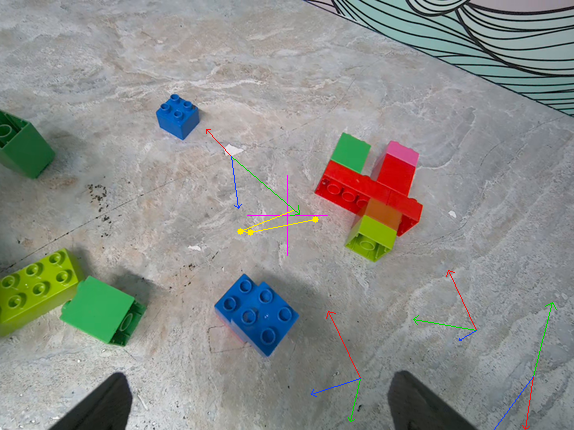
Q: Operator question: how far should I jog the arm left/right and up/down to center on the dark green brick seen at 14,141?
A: Left by 206 mm, then up by 53 mm.
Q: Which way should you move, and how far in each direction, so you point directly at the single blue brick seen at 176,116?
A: Left by 83 mm, then up by 67 mm.
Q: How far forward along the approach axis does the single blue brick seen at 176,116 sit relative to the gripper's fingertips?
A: 238 mm.
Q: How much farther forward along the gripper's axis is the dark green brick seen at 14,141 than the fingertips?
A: 172 mm.
